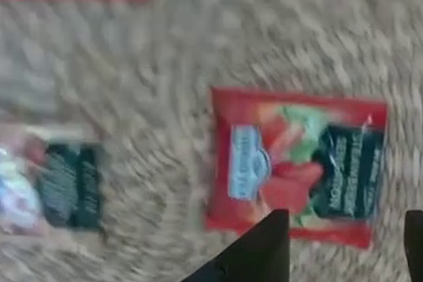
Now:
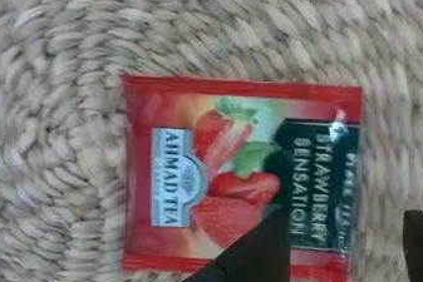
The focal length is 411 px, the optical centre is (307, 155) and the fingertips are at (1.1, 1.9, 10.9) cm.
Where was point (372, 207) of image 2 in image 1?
[390, 190]
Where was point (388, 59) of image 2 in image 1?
[407, 81]
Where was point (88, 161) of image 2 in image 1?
[181, 147]
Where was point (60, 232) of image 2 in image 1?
[157, 200]
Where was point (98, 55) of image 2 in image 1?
[192, 71]
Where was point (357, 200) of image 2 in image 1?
[380, 184]
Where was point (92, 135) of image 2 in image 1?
[184, 129]
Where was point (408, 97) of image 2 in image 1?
[421, 110]
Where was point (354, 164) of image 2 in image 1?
[378, 158]
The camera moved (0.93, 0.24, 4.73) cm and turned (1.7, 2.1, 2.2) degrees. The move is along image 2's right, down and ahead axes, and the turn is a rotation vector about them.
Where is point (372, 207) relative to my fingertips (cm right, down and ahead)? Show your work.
Same point in image 1: (390, 190)
Lens distortion: small
Corrected for the turn = (390, 190) rotated by (-1.7, -2.1, -2.2) degrees = (376, 199)
Shift in y = 199 - 207 = -8 px, too small to triangulate
Depth: about 13.2 cm
Right of the camera = (x - centre x) * depth / focal length = (372 - 307) * 13.2 / 411 = 2.1 cm
Down from the camera = (y - centre y) * depth / focal length = (207 - 155) * 13.2 / 411 = 1.7 cm
From the fingertips = (right, down, depth) - fingertips = (2.1, 1.7, 13.2) - (1.1, 1.9, 10.9) = (1.0, -0.2, 2.3) cm
Between the fingers? no
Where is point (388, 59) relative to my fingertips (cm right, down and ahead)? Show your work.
Same point in image 1: (407, 81)
Lens distortion: small
Corrected for the turn = (407, 81) rotated by (-1.7, -2.1, -2.2) degrees = (388, 91)
Shift in y = 91 - 59 = 32 px
Pixels from centre = 91 - 155 = -64 px
Depth = (focal length * move down - pixels from centre * move ahead) / shift = (411 * 0.24 - (-64) * 4.73) / 32 = (98.64 - (-302.72)) / 32 = 401.36 / 32 = 12.5 cm
Right of the camera = (x - centre x) * depth / focal length = (388 - 307) * 12.5 / 411 = 2.5 cm
Down from the camera = (y - centre y) * depth / focal length = (59 - 155) * 12.5 / 411 = -2.9 cm
From the fingertips = (right, down, depth) - fingertips = (2.5, -2.9, 12.5) - (1.1, 1.9, 10.9) = (1.4, -4.8, 1.6) cm
Between the fingers? no
